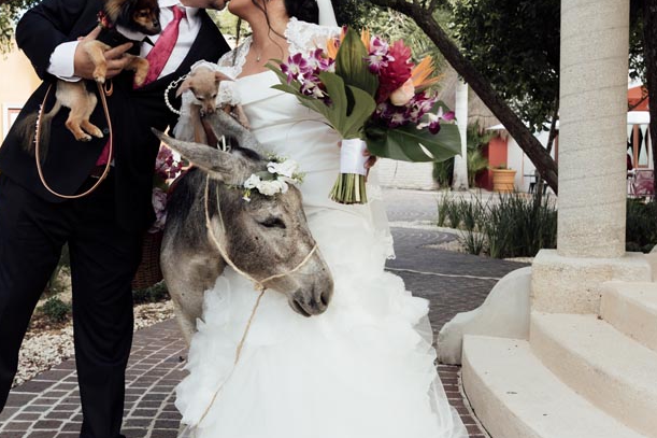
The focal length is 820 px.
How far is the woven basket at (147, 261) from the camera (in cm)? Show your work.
Edge pixels: (147, 232), (147, 289)
Physical span ~ 25.0 cm
Apparent span = 289 - 232 = 57 px
Depth = focal length * physical span / apparent span = 820 * 25.0 / 57 = 359.6 cm
